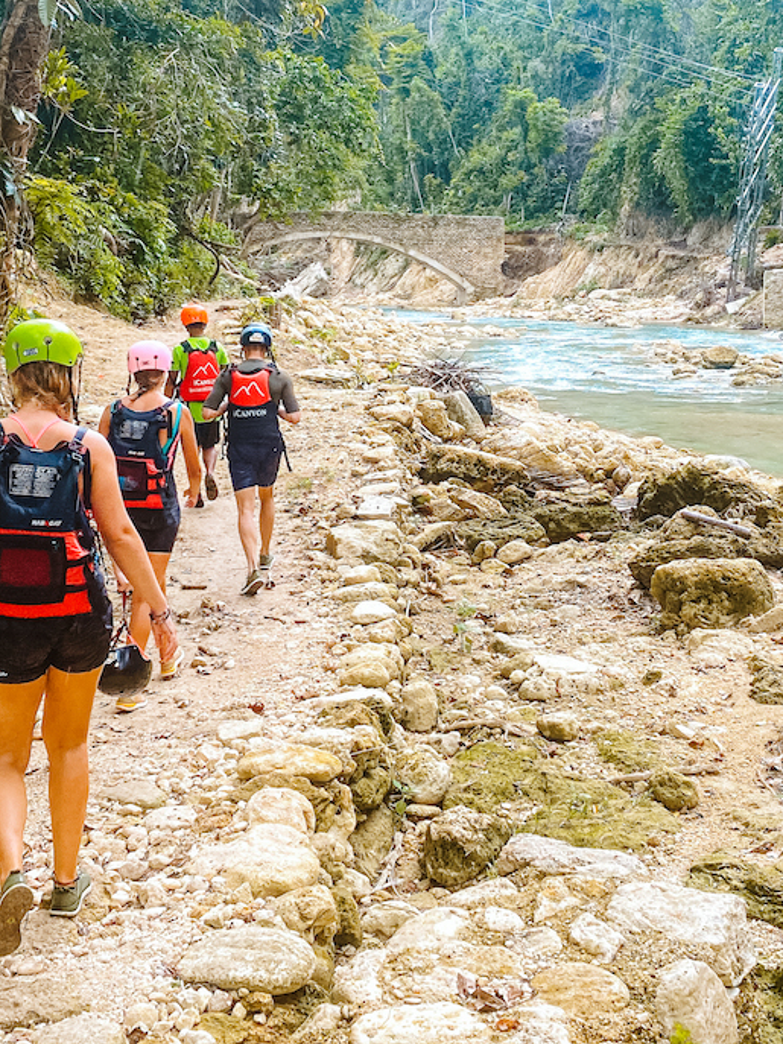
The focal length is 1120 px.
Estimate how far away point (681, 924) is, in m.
2.846
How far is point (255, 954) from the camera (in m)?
2.822
